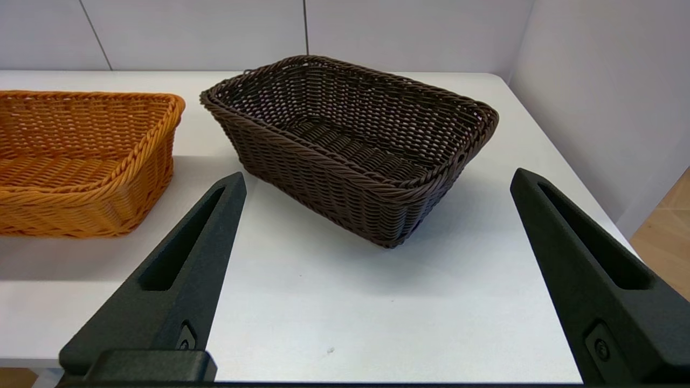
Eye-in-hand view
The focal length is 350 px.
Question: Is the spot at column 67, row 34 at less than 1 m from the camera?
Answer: yes

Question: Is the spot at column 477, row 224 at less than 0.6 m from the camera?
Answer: yes

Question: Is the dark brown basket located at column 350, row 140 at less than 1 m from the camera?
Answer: yes

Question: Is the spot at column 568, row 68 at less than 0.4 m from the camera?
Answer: no

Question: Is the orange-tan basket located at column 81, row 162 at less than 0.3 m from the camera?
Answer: no

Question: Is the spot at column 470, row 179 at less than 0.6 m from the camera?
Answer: yes

